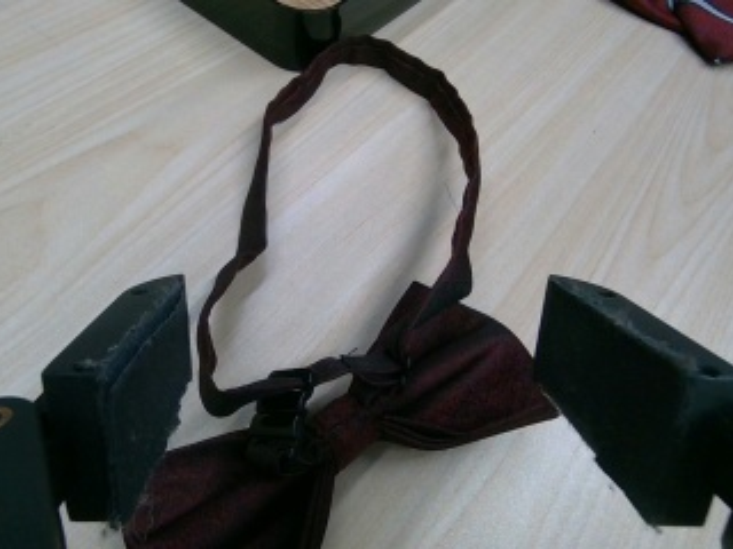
farthest of the looped strap @ (353, 51) and the surface at (186, 191): looped strap @ (353, 51)
